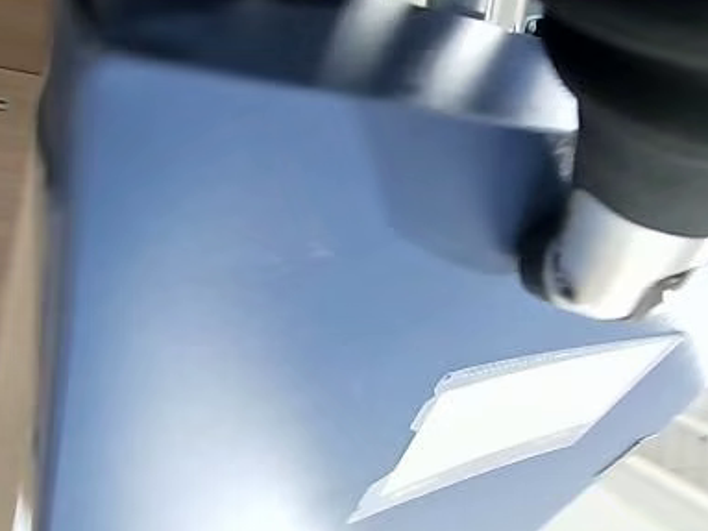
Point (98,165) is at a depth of 8.0cm.
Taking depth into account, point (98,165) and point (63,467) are 5.7cm apart.
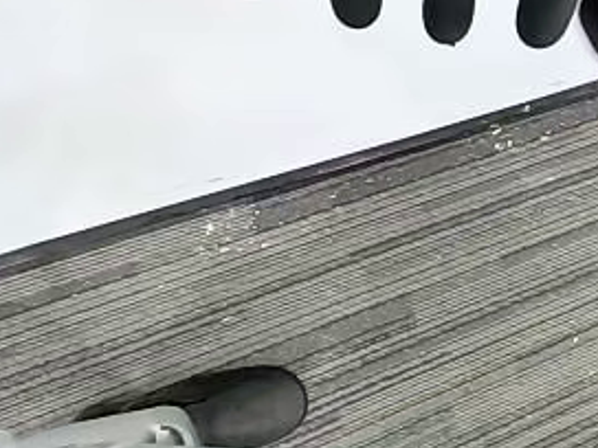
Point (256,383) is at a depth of 59.0cm.
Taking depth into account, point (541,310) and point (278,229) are 26.5cm apart.
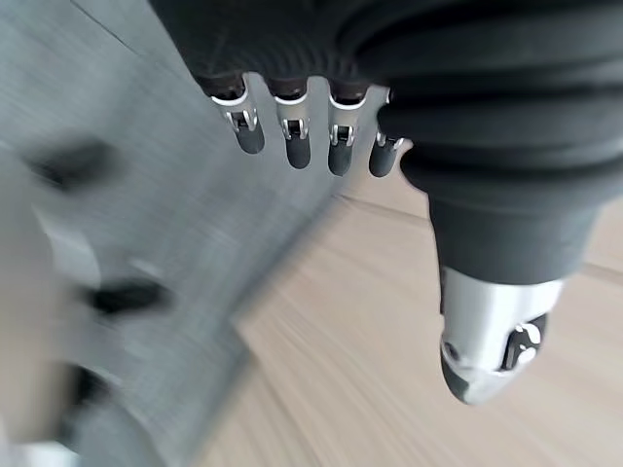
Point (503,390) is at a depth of 41.2cm.
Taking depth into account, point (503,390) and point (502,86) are 48.0cm apart.
